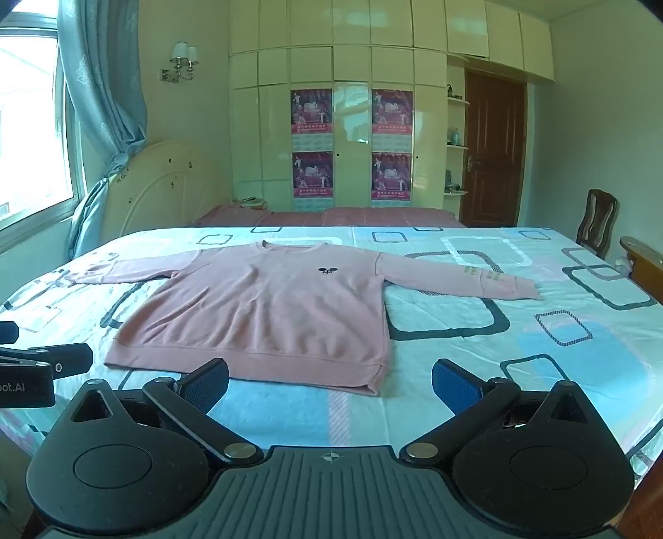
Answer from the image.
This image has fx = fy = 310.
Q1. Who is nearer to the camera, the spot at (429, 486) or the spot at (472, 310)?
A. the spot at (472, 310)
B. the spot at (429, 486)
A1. B

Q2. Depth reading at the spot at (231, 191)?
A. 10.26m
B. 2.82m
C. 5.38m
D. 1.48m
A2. B

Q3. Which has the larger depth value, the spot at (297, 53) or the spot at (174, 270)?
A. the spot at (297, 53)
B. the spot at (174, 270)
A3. A

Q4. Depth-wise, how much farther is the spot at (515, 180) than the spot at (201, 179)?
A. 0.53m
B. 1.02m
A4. B

